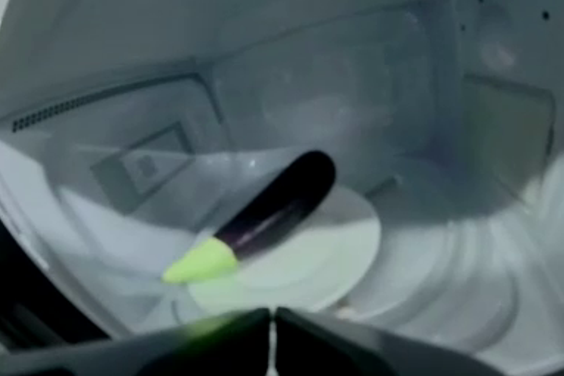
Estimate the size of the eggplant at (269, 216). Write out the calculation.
Actual span ≈ 14.2 cm
Opposite edges: (194, 280), (332, 163)
Span in pixels = √((332 - 194)² + (280 - 163)²) = 181 px
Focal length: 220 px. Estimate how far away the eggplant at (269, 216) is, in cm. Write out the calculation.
Distance from the camera = focal length × actual span / span in pixels = 220 × 14.2 / 181 = 17.3 cm
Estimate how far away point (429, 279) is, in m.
0.11
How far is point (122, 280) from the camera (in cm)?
15.2
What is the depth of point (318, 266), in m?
0.14
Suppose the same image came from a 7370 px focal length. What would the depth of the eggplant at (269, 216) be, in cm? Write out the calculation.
Distance from the camera = focal length × actual span / span in pixels = 7370 × 14.2 / 181 = 578.2 cm
